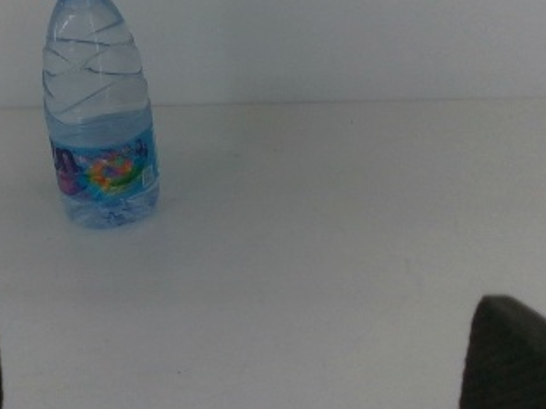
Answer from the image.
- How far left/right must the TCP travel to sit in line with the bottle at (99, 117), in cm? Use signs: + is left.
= 6.1
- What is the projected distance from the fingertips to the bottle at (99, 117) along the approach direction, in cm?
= 32.9
